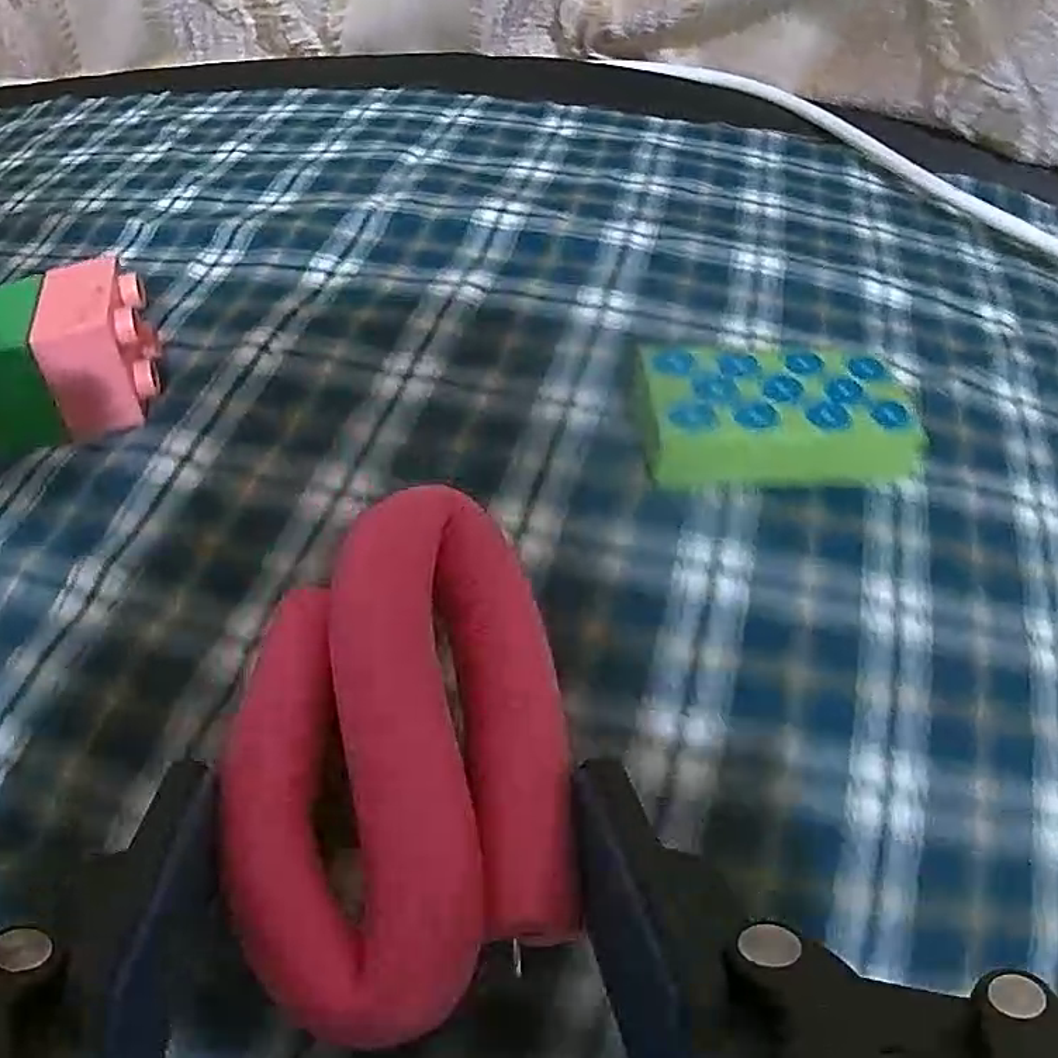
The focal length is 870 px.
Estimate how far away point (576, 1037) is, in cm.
10.8
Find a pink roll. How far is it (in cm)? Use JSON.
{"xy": [463, 839], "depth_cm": 10.2}
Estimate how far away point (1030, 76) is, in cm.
20.8
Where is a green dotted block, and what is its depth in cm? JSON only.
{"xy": [721, 412], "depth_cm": 16.5}
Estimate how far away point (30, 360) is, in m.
0.180
